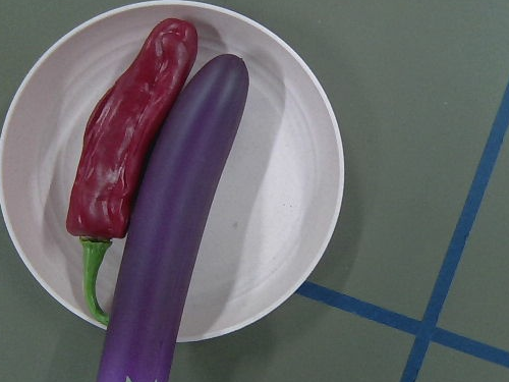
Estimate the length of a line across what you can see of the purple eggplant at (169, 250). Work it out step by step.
Physical size ≈ 3.8 cm
Edges: (127, 239), (195, 257)
Apparent size = √((195 − 127)² + (257 − 239)²) = 70 px
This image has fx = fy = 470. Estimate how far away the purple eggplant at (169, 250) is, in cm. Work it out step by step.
Depth = focal length × physical size ÷ apparent size = 470 × 3.8 ÷ 70 = 25.5 cm
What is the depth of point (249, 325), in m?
0.302
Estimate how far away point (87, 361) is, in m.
0.299
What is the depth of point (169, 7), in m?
0.270
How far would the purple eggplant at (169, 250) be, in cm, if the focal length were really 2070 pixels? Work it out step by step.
Depth = focal length × physical size ÷ apparent size = 2070 × 3.8 ÷ 70 = 112.4 cm
